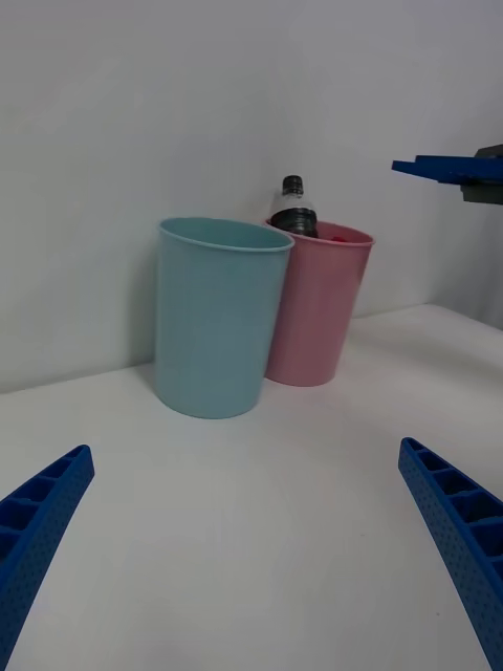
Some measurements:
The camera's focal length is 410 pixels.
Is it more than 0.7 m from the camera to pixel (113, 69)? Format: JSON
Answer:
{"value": false}
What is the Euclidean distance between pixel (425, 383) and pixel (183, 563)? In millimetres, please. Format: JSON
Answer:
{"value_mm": 469}
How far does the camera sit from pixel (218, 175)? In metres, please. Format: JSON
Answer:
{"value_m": 0.558}
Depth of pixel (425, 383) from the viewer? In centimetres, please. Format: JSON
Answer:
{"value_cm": 63.7}
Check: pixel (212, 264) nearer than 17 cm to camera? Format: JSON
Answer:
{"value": false}
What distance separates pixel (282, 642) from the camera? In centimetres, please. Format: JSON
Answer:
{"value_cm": 26.7}
